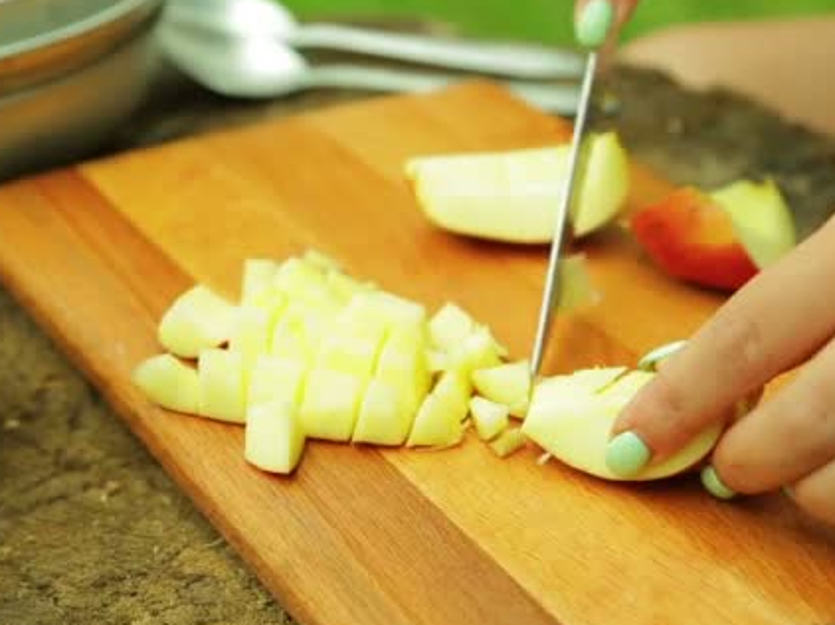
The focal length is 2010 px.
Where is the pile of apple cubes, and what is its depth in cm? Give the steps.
Position in the image: (331, 366)
Endpoints: (161, 343), (529, 390)
Span in pixels = √((529 − 161)² + (390 − 343)²) = 371 px
Real span ≈ 10.6 cm
Depth = focal length × real span / span in pixels = 2010 × 10.6 / 371 = 57.4 cm
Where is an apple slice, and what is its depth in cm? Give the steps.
Position in the image: (519, 190)
Endpoints: (416, 196), (628, 182)
Span in pixels = √((628 − 416)² + (196 − 182)²) = 212 px
Real span ≈ 6.9 cm
Depth = focal length × real span / span in pixels = 2010 × 6.9 / 212 = 65.4 cm
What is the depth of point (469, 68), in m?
0.81
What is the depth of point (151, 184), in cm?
68.7
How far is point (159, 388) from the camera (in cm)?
57.3
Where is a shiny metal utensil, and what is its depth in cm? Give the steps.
Position in the image: (299, 74)
Endpoints: (165, 50), (576, 97)
Span in pixels = √((576 − 165)² + (97 − 50)²) = 414 px
Real span ≈ 16.7 cm
Depth = focal length × real span / span in pixels = 2010 × 16.7 / 414 = 81.1 cm
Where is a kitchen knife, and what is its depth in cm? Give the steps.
Position in the image: (564, 220)
Endpoints: (533, 378), (596, 50)
Span in pixels = √((596 − 533)² + (378 − 50)²) = 334 px
Real span ≈ 9.9 cm
Depth = focal length × real span / span in pixels = 2010 × 9.9 / 334 = 59.6 cm
